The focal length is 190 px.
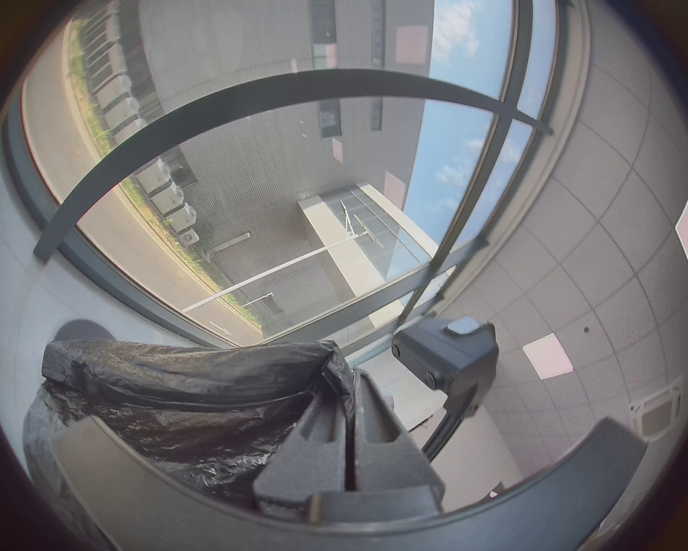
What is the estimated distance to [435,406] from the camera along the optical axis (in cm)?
213.9

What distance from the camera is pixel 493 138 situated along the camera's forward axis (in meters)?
0.760

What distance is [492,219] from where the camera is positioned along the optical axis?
1.775 m

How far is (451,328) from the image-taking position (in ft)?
0.693

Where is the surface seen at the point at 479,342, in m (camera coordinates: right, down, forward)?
(0.151, 0.074, 0.172)

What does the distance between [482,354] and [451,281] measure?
10.424 feet

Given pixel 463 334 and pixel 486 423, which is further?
pixel 486 423

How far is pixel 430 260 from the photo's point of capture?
5.850 feet

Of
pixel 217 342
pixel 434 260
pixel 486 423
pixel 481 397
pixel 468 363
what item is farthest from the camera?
pixel 486 423

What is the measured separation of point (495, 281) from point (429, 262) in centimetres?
118.0

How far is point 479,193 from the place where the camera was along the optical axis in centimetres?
106.6

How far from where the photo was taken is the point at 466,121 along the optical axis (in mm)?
691

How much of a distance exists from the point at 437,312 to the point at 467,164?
3137mm

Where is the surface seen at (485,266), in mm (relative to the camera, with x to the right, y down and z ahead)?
(1912, -127, 2131)

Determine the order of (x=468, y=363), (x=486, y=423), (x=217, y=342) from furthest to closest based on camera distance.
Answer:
(x=486, y=423)
(x=217, y=342)
(x=468, y=363)

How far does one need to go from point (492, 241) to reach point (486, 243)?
82 millimetres

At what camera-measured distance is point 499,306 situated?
6.809ft

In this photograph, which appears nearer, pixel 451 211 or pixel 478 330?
pixel 478 330

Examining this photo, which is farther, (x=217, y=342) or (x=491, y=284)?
(x=491, y=284)

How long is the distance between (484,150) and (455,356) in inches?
53.53

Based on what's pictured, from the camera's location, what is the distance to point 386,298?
160.1cm

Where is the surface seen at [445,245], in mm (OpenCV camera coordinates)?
(958, -286, 1599)

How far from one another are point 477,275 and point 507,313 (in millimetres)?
675
